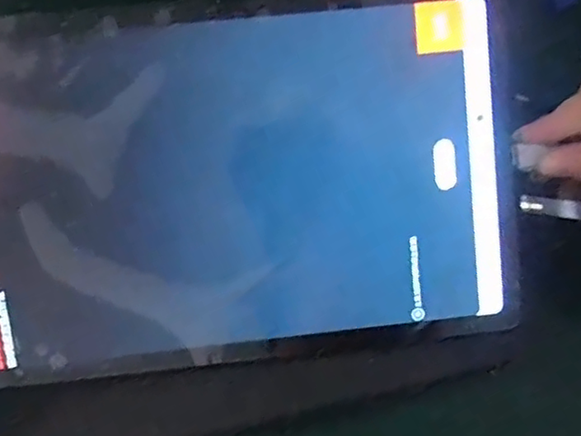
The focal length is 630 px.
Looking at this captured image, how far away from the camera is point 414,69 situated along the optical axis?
274mm

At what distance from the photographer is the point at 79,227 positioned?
10.55 inches

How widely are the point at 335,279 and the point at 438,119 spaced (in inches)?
3.23

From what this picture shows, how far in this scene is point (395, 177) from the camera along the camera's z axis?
27.9cm

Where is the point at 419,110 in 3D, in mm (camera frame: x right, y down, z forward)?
(55, -46, 276)

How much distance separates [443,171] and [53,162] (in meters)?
0.165

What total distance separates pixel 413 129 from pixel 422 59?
29mm

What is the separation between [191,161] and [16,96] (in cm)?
7.5

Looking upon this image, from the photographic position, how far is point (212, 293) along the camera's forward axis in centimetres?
27.7

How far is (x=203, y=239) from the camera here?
0.914 ft

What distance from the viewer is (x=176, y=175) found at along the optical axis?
27.6cm

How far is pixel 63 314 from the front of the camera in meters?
0.270

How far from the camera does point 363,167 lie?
11.04 inches

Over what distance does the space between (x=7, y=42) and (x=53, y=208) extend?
0.223 feet

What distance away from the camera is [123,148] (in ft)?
0.879

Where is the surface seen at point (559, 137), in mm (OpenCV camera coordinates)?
(115, -34, 272)

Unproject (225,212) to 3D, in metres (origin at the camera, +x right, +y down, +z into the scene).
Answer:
(-0.029, -0.002, 0.281)

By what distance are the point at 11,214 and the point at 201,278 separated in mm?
83
